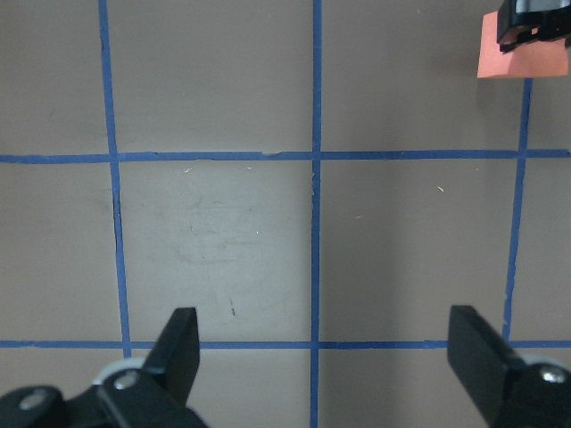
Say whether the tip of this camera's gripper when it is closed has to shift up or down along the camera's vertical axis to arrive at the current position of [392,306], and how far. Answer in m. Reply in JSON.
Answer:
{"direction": "down", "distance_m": 0.078}

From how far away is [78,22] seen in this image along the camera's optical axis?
1.534ft

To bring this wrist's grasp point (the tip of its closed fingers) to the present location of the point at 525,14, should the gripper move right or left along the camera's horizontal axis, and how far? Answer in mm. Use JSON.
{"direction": "right", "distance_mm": 165}

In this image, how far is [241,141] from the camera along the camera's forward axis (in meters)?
0.488

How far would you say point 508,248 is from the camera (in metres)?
0.507

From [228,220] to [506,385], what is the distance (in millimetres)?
421

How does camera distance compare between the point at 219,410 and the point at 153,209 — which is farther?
the point at 219,410

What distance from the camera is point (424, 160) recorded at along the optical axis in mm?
490

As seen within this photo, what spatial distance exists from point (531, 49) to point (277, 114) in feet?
0.858

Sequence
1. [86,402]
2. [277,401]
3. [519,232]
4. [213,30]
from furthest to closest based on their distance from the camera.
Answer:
1. [277,401]
2. [519,232]
3. [213,30]
4. [86,402]

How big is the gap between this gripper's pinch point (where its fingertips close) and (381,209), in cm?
35.6

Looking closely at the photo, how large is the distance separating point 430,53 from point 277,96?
0.180 m

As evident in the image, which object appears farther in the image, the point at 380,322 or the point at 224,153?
the point at 380,322

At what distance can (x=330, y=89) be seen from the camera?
0.477m

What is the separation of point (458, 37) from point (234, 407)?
1.730 feet

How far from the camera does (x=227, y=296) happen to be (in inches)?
20.51

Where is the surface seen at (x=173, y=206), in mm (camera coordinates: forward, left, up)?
(502, 144, 8)

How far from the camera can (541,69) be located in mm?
398

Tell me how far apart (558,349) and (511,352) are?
1.712 feet

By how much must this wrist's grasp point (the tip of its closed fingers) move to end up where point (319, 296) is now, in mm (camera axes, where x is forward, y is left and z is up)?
(360, -22, -66)

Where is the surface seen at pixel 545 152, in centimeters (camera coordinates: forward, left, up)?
(48.6, -29.5, 7.1)

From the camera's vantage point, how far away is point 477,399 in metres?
0.121

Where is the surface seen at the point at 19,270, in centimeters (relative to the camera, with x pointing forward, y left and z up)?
(51.7, 34.1, -7.2)

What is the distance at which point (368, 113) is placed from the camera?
481 mm

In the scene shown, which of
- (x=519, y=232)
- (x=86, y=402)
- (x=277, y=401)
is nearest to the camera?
(x=86, y=402)

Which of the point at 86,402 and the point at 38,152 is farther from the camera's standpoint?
the point at 38,152

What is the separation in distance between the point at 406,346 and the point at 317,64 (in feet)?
1.188
